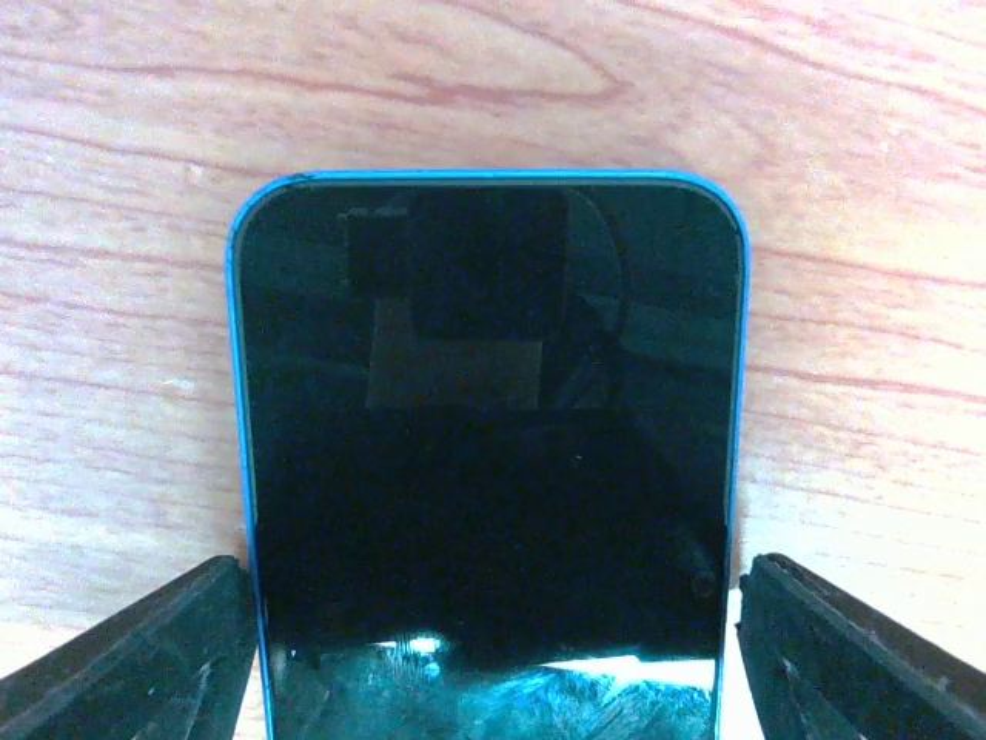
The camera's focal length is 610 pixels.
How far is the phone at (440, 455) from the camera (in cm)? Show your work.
Real span: about 7.2 cm
Endpoints: (242, 455), (735, 455)
Apparent span = 735 - 242 = 493 px
Distance = focal length * real span / apparent span = 610 * 7.2 / 493 = 8.9 cm
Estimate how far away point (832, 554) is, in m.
0.10
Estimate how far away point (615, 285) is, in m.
0.08
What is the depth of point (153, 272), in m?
0.09
